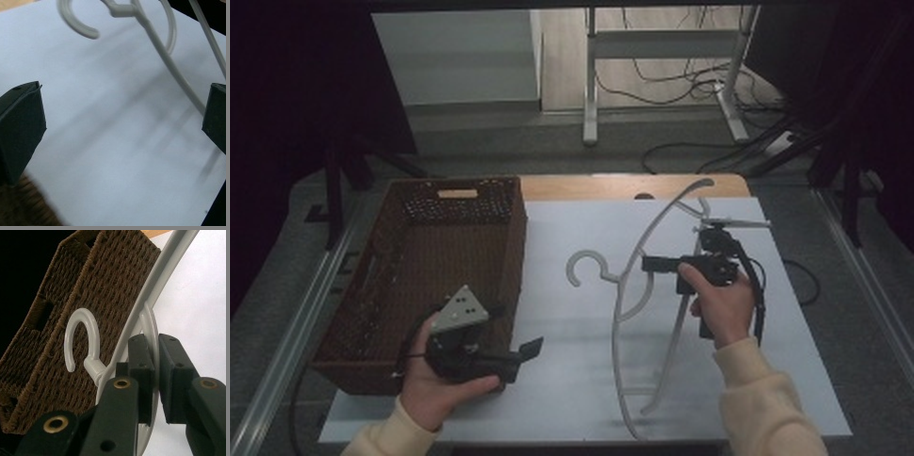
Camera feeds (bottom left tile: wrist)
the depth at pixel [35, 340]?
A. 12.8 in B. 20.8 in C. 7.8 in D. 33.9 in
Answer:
B. 20.8 in
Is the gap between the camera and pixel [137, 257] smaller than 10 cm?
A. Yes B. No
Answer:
B. No
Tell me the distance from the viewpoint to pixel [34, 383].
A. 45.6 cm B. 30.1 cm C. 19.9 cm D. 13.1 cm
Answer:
B. 30.1 cm
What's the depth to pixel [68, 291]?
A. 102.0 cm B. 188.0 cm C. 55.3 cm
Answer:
C. 55.3 cm
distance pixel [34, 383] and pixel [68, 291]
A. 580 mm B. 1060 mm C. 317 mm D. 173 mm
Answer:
C. 317 mm
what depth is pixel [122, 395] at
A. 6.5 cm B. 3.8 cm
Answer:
A. 6.5 cm
